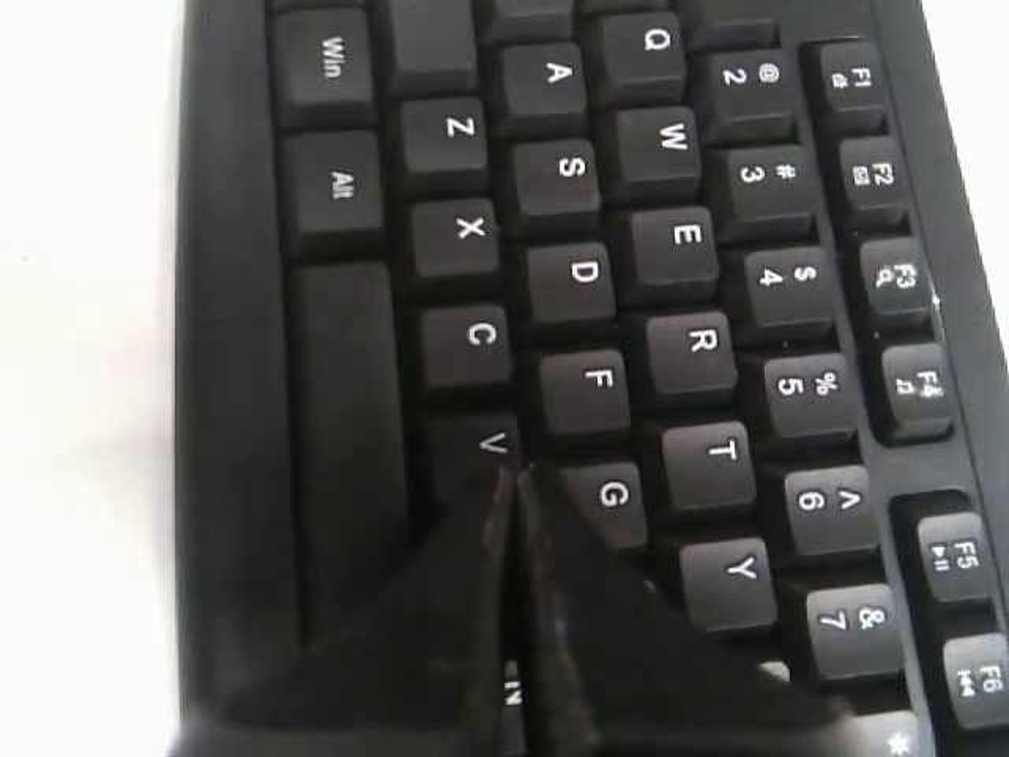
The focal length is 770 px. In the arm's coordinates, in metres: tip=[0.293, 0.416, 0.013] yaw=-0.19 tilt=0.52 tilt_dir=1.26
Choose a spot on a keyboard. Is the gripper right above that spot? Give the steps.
Keyboard: at (647, 248)
Spot straight below the gripper: (510, 561)
Error right in the image ≈ 0.023 m
Error up in the image ≈ 0.053 m
Image right, in the arm's axes = (cos(yaw), sin(yaw)) = (cos(-0.19), sin(-0.19)) = (0.982, -0.189)
Image up, in the arm's axes = (-sin(yaw), cos(yaw)) = (0.189, 0.982)
Move = error right · image right + error up · image up = 0.023 · (0.982, -0.189) + 0.053 · (0.189, 0.982) = (0.033, 0.048) m
Target = tip + move = (0.293, 0.416) + (0.033, 0.048) = (0.326, 0.464) m
Length of the move = √(0.033² + 0.048²) = 0.058 m
Lined up (within 0.02 m)? 0.058 ≥ 0.02, so no
